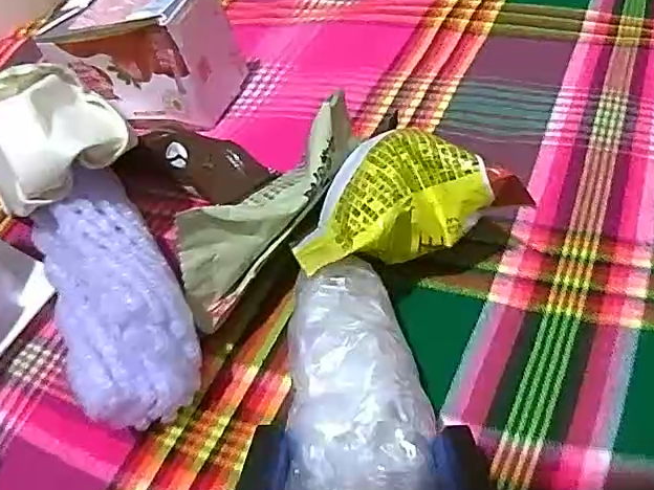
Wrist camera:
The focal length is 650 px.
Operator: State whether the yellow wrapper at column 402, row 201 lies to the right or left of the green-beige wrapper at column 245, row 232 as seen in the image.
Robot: right
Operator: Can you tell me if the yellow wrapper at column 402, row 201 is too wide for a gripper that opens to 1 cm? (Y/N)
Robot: Y.
